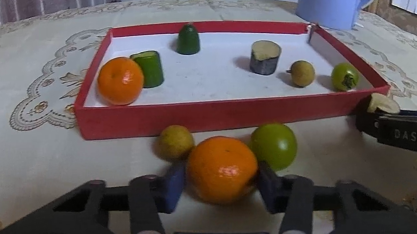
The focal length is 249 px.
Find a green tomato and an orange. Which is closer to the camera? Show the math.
Green tomato: at (344, 76), depth: about 25.6 cm
Orange: at (222, 170), depth: about 12.7 cm
Compare the depths: 12.7 < 25.6
Answer: orange
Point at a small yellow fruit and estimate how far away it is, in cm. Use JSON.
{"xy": [175, 143], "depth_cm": 16.5}
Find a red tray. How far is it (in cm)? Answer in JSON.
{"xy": [196, 119], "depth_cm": 19.1}
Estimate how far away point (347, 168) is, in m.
0.177
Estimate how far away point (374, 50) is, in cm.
42.6
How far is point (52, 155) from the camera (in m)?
0.163
